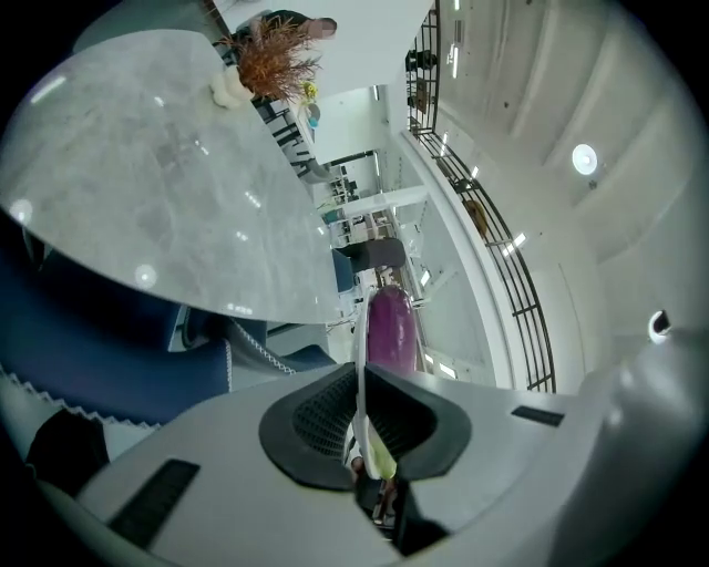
Question: Which sits in front relative to the camera, the point at (269, 193) or the point at (239, 219)?
Answer: The point at (239, 219).

Question: Farther one, the point at (410, 269) or the point at (466, 154)?
Answer: The point at (466, 154).

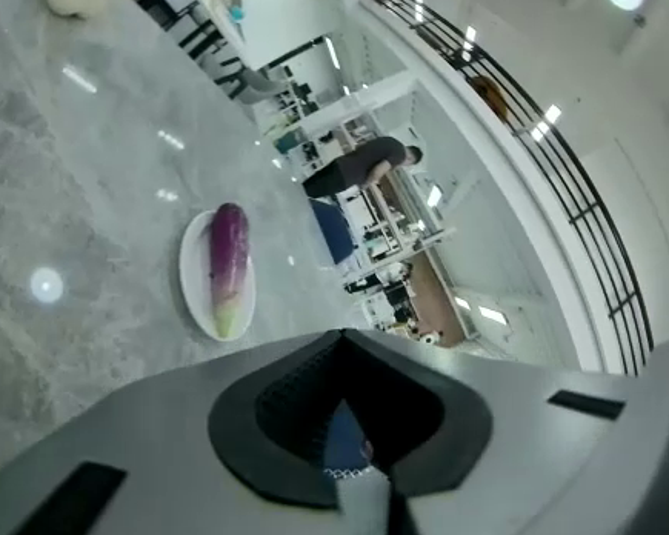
Question: Which sits in front relative to the camera, the railed mezzanine at (534, 136) or the point at (289, 39)?
Answer: The railed mezzanine at (534, 136).

Question: Farther one, the point at (133, 209) or the point at (505, 108)?
Answer: The point at (505, 108).

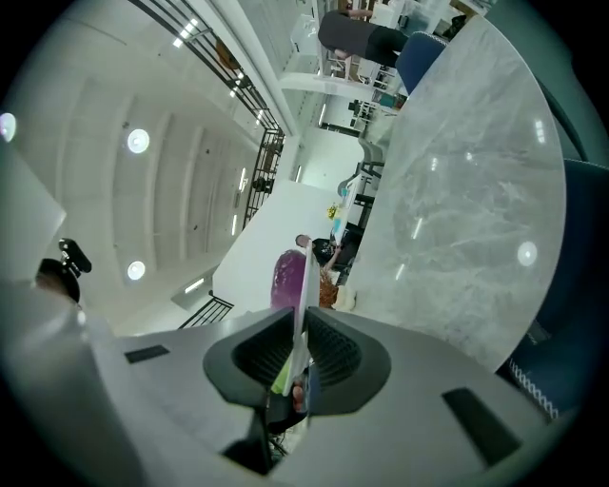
Question: Which sits in front relative to the camera, the point at (364, 269) or the point at (254, 114)?
Answer: The point at (364, 269).

Question: Farther one, the point at (398, 251) or the point at (251, 293)?
Answer: The point at (251, 293).

